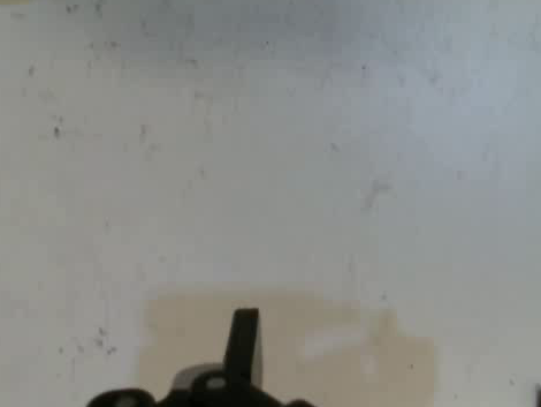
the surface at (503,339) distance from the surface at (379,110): 15 centimetres
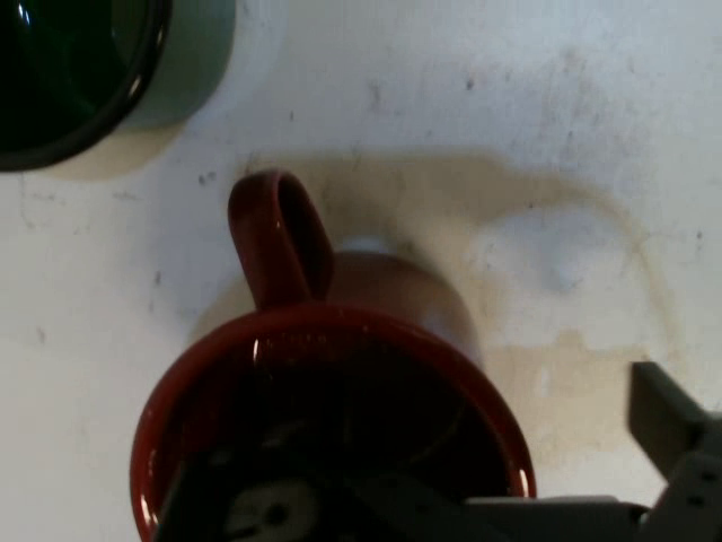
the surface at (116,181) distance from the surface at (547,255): 15 centimetres
